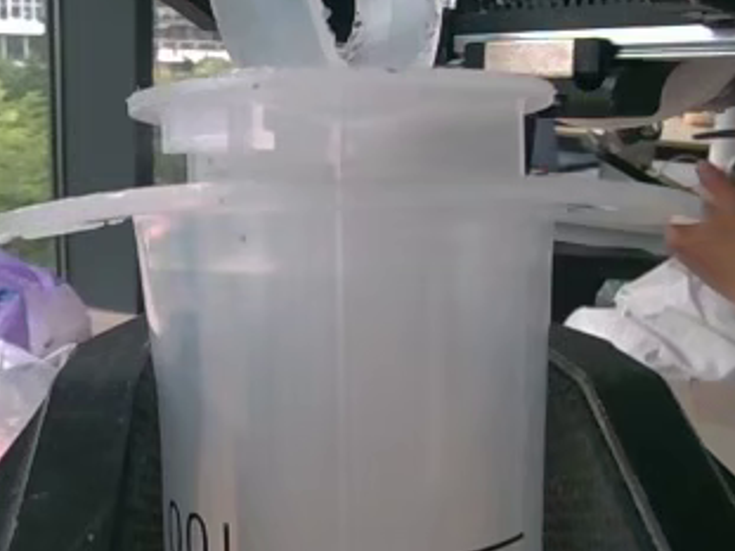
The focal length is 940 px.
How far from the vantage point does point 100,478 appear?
69 mm

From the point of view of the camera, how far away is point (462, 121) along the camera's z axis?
0.076m

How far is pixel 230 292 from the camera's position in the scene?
7.6 cm

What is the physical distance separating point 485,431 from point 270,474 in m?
0.018

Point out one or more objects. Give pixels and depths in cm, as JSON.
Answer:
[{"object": "graduated barrel", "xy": [341, 502], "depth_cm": 7.4}]

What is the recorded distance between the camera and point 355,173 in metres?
0.074

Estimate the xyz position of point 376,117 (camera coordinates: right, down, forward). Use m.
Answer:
(0.001, -0.012, 0.074)

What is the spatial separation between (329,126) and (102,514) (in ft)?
0.112

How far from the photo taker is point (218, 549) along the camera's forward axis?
0.077 m

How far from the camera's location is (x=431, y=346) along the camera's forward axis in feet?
0.247

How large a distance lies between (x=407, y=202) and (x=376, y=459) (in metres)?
0.020

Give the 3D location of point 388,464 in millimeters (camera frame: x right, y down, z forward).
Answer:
(2, 15, 75)

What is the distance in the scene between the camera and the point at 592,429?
7.8 centimetres

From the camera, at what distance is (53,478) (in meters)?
0.069
